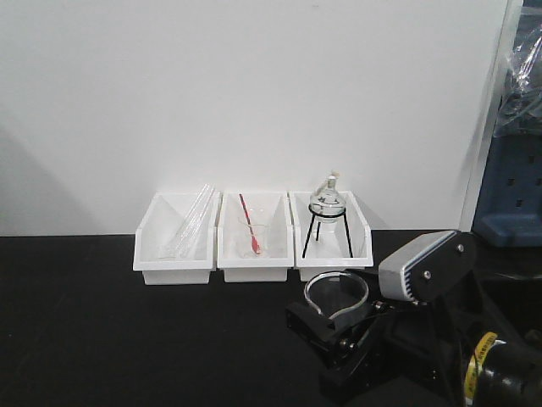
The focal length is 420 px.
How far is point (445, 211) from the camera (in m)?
1.062
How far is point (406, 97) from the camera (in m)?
0.939
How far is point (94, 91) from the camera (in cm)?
91.4
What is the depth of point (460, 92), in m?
0.937
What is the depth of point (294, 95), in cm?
92.2
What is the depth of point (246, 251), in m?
0.967
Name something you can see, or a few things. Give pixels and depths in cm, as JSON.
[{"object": "clear plastic bag", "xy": [520, 108], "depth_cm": 85.9}, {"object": "blue equipment rack", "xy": [511, 217], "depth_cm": 102.8}, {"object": "red stirring spatula", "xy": [257, 248], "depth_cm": 96.0}, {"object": "round glass flask", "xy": [328, 204], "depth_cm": 91.5}, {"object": "black tripod stand", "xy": [345, 211], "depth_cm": 96.4}, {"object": "small beaker in bin", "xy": [262, 233], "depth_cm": 99.3}]
